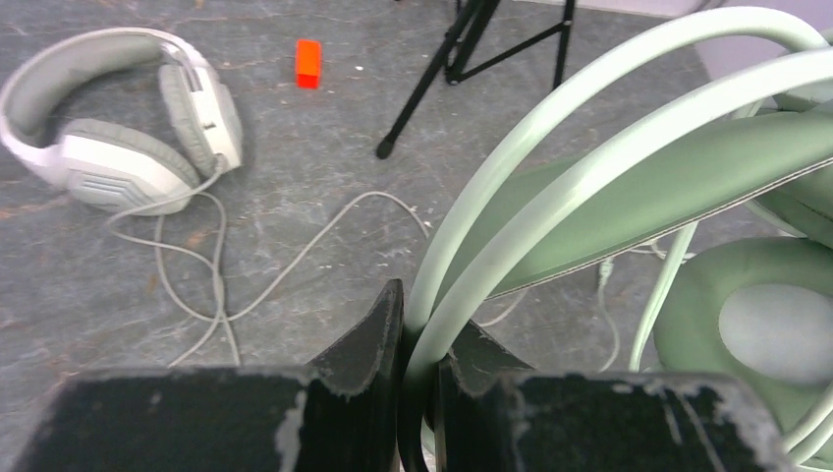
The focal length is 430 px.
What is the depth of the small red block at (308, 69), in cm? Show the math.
Real size ≈ 5.6 cm
Edge pixels: (308, 40), (308, 88)
Size in pixels = 88 − 40 = 48 px
Distance from the camera = focal length × real size ÷ size in pixels = 430 × 5.6 ÷ 48 = 50.2 cm
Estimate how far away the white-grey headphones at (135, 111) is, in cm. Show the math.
Real size ≈ 16.8 cm
Edge pixels: (44, 179), (205, 60)
Size in pixels = √((205 − 44)² + (179 − 60)²) = 200 px
Distance from the camera = focal length × real size ÷ size in pixels = 430 × 16.8 ÷ 200 = 36.1 cm
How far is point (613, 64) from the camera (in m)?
0.09
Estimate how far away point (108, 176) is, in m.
0.34
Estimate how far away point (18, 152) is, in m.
0.35
